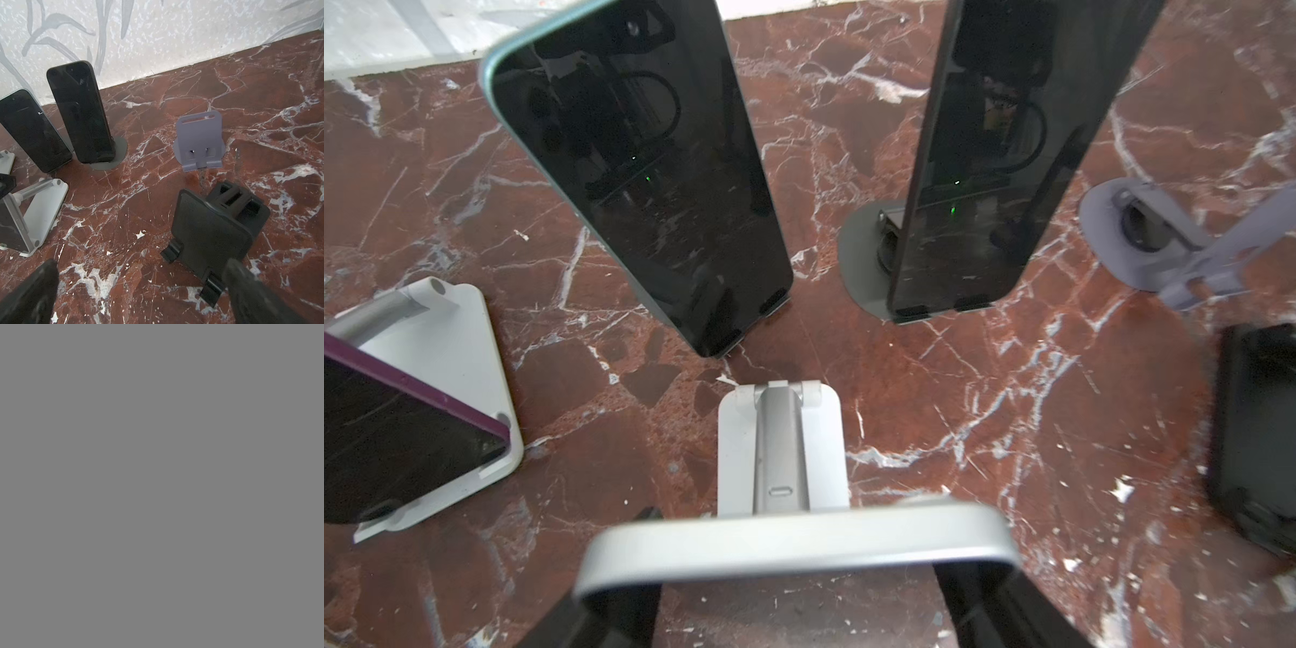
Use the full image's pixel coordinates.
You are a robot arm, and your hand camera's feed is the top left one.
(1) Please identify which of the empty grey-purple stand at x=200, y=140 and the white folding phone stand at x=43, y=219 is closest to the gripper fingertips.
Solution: the empty grey-purple stand
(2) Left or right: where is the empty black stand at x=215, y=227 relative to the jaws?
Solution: right
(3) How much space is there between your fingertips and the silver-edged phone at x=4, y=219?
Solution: around 247 mm
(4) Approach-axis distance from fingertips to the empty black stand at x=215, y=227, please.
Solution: around 56 mm
